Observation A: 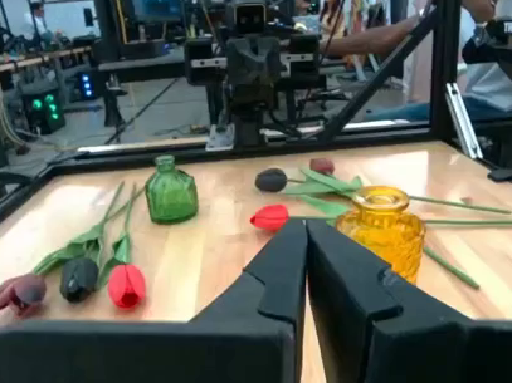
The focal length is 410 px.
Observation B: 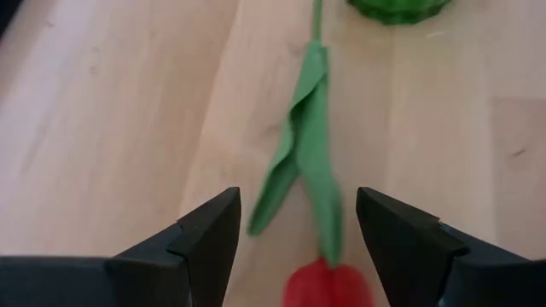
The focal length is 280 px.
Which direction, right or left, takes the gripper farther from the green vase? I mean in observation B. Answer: left
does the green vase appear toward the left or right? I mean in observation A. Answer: left
